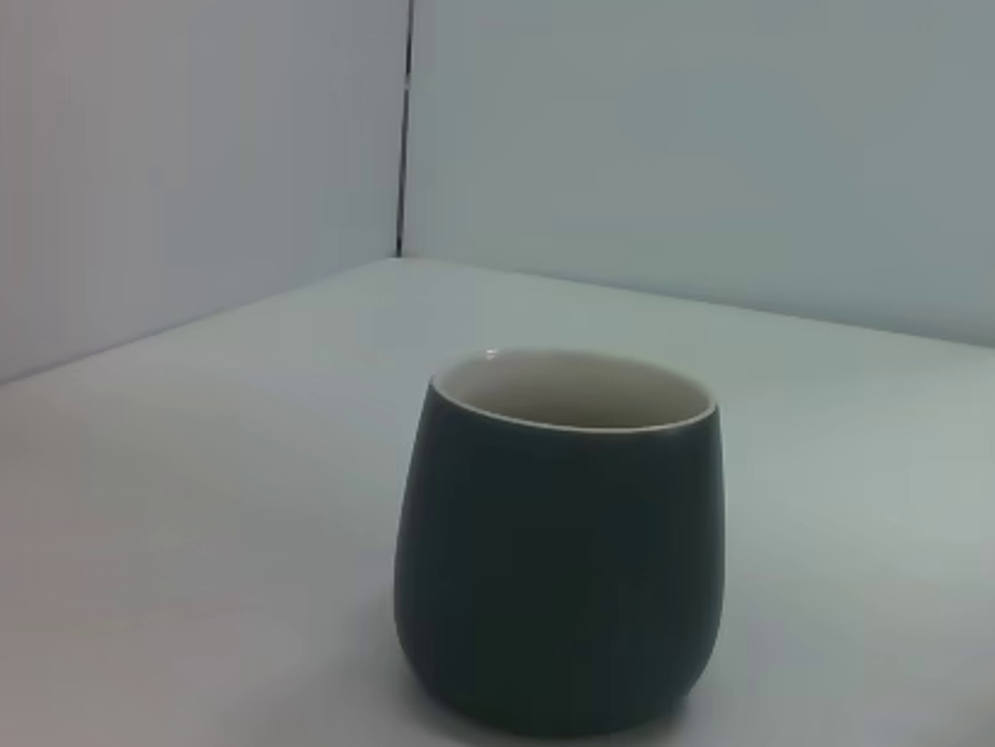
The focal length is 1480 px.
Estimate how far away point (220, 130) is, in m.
0.77
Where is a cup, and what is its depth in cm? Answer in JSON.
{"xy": [560, 551], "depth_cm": 38.5}
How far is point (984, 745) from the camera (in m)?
0.41
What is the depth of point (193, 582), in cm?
47.9
